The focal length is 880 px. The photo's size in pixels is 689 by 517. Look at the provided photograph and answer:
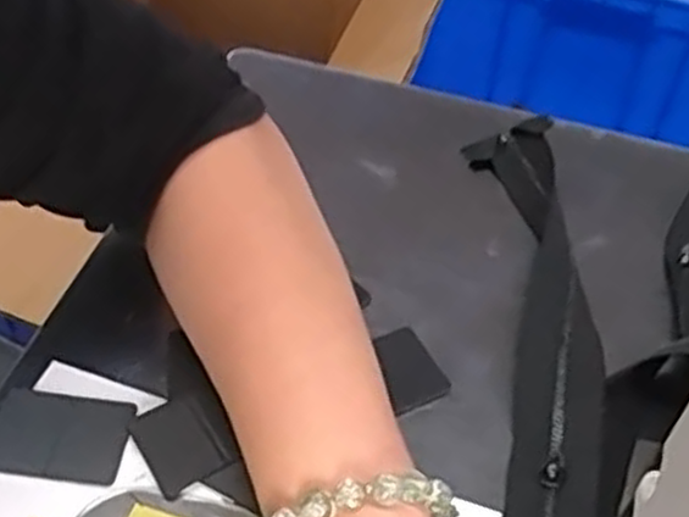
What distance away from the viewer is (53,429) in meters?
0.336

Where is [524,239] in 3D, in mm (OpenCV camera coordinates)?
(85, -9, 415)

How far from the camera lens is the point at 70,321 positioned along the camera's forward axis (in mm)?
369

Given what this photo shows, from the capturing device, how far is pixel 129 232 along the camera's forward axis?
383mm

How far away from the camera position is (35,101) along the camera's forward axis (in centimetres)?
29.2

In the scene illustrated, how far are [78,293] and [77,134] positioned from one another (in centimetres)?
9.4

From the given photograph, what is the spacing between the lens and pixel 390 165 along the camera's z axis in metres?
0.444

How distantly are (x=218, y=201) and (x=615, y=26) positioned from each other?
71.9cm

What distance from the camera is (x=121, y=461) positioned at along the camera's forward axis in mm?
329

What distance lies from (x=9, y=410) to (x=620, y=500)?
23.5cm

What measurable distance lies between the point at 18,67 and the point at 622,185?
0.292m

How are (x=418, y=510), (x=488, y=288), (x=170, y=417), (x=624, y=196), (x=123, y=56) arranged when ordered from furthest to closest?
(x=624, y=196) > (x=488, y=288) > (x=170, y=417) > (x=123, y=56) > (x=418, y=510)

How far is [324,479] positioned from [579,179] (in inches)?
9.12

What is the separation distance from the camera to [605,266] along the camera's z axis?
0.408 m

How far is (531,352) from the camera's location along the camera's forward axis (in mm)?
366

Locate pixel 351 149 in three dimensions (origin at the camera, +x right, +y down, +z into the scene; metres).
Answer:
(0.004, -0.056, 0.450)

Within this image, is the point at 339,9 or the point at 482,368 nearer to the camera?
the point at 482,368

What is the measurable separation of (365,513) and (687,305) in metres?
0.190

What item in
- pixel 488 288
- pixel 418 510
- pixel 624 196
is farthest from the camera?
pixel 624 196

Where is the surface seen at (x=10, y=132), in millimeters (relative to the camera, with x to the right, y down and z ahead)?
(-115, -43, 298)

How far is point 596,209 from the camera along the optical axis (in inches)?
16.92

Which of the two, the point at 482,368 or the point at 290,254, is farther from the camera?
the point at 482,368

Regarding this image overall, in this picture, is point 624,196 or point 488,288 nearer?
point 488,288
